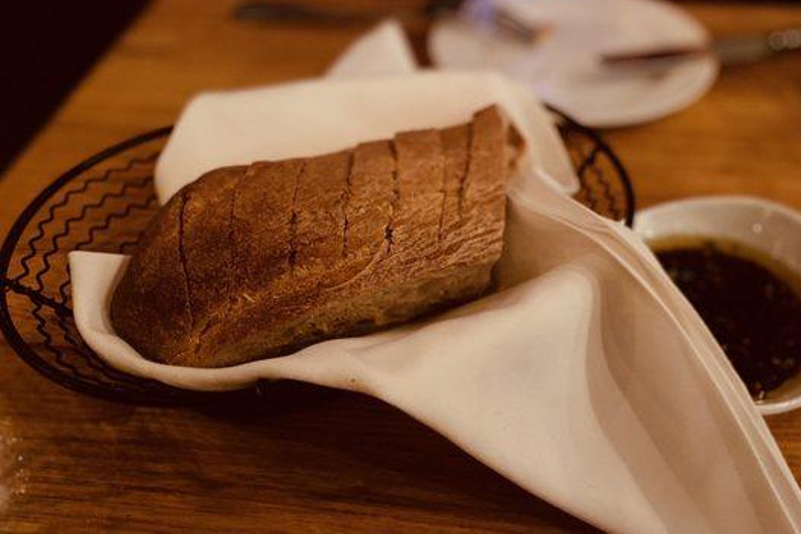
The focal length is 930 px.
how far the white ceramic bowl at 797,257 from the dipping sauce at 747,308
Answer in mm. About 34 millimeters, straight-line.
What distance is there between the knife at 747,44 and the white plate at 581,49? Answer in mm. Roughly 95 millimeters.
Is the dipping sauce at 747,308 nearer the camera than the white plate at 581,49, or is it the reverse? The nearer one is the dipping sauce.
